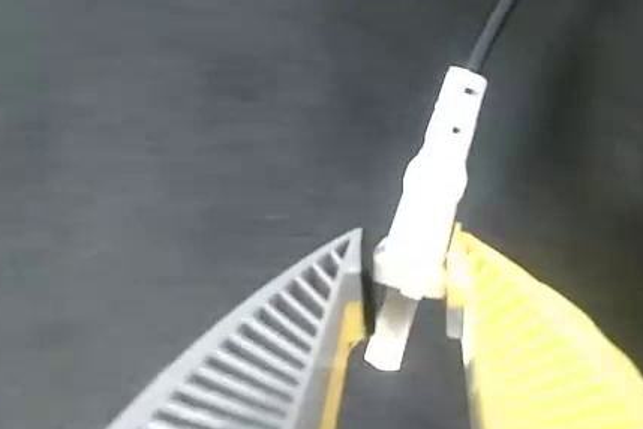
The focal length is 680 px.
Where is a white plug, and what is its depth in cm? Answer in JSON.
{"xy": [411, 254], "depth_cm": 12.1}
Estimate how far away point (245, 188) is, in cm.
15.7
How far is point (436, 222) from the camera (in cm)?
12.3
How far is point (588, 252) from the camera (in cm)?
15.0
